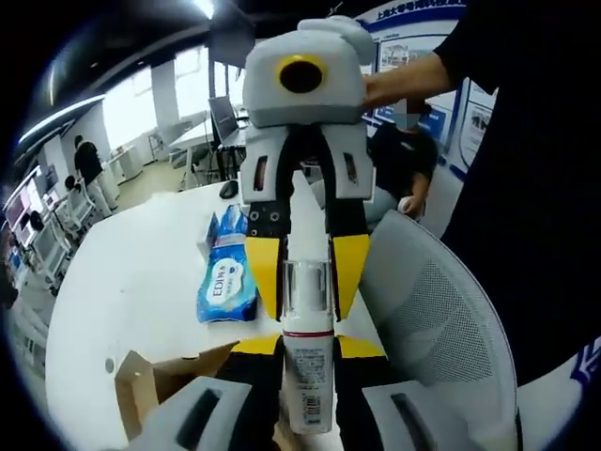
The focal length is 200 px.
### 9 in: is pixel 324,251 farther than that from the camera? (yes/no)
Yes

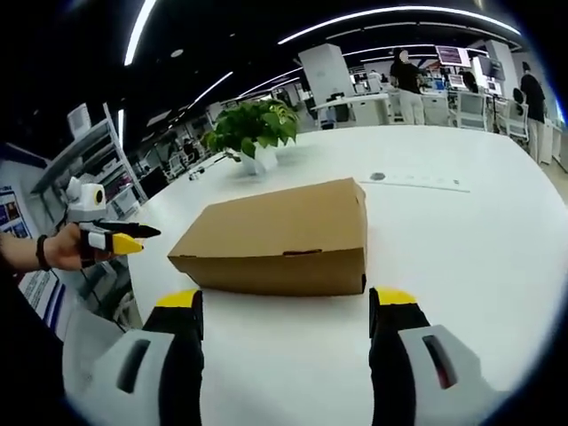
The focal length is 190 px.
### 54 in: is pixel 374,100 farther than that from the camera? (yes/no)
Yes

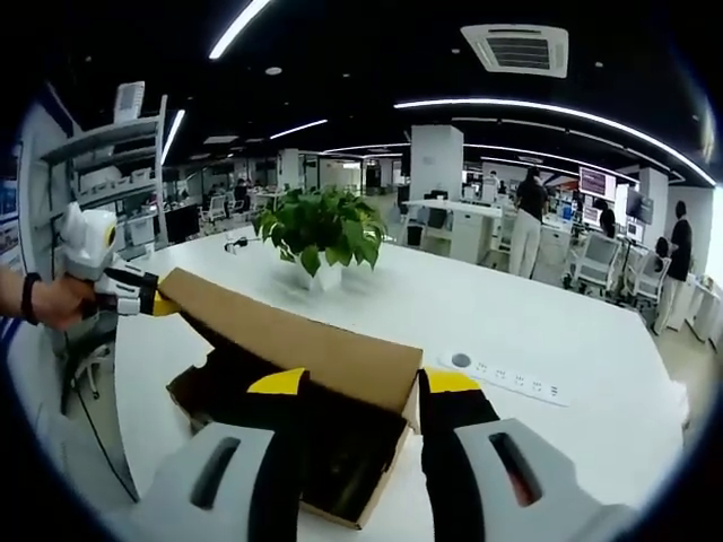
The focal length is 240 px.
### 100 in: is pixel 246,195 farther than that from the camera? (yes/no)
Yes

